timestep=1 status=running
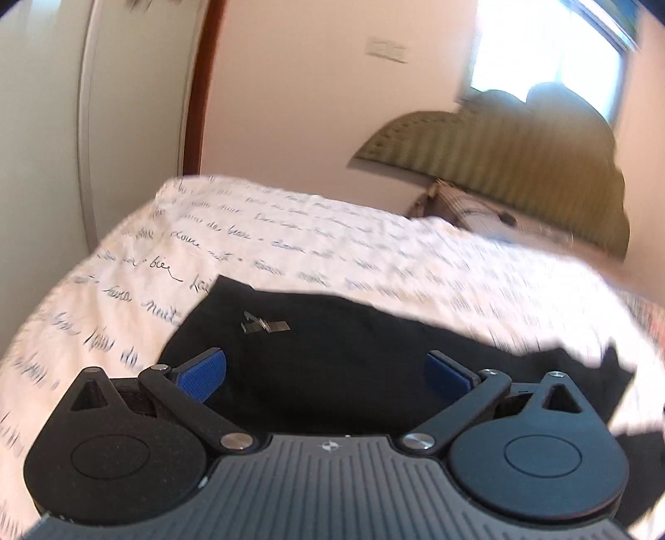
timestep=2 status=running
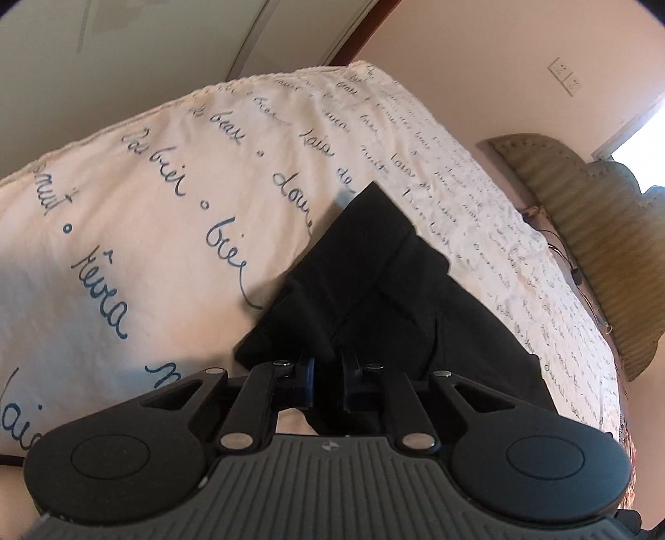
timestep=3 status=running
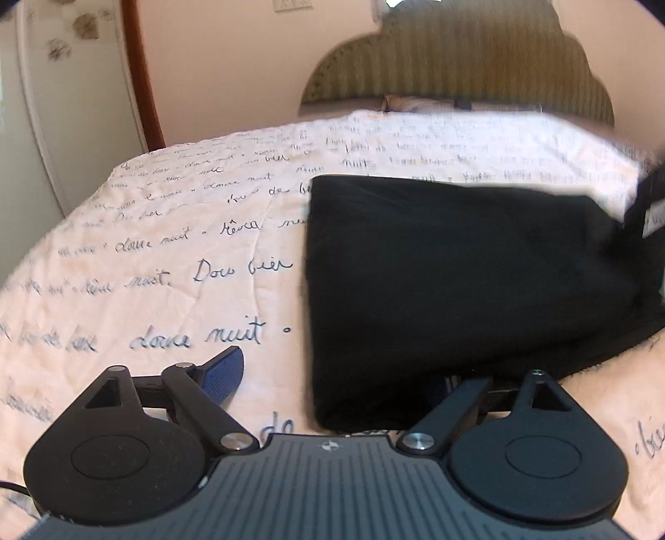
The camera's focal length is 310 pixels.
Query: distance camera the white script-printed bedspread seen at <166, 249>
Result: Approx. 26.2 cm
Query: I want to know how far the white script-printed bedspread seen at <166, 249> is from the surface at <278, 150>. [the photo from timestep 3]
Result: Approx. 28.5 cm
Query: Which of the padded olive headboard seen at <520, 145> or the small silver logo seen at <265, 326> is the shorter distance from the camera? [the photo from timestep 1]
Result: The small silver logo
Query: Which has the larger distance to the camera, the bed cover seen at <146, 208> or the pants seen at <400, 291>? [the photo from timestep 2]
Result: The pants
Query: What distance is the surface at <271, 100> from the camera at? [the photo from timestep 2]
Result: Approx. 24.8 cm
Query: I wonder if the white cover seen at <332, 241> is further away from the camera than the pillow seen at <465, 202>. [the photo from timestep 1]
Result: Nope
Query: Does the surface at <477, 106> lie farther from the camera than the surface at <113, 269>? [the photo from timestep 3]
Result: Yep
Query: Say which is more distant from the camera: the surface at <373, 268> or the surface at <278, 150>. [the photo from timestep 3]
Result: The surface at <278, 150>
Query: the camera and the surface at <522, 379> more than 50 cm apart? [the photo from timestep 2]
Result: Nope
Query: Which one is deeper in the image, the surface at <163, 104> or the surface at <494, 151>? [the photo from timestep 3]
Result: The surface at <163, 104>
